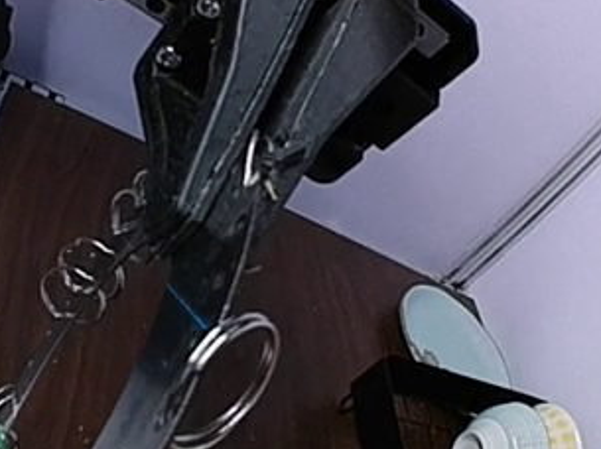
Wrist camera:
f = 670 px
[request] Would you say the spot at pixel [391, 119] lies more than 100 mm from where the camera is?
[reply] yes
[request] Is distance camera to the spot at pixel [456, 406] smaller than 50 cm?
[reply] no
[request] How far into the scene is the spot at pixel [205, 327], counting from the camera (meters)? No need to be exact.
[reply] around 0.10 m
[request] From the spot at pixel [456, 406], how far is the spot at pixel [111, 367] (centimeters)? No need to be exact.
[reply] around 39 cm
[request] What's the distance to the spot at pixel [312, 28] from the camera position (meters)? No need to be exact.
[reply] around 0.15 m
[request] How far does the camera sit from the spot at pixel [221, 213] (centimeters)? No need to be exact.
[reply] around 12 cm
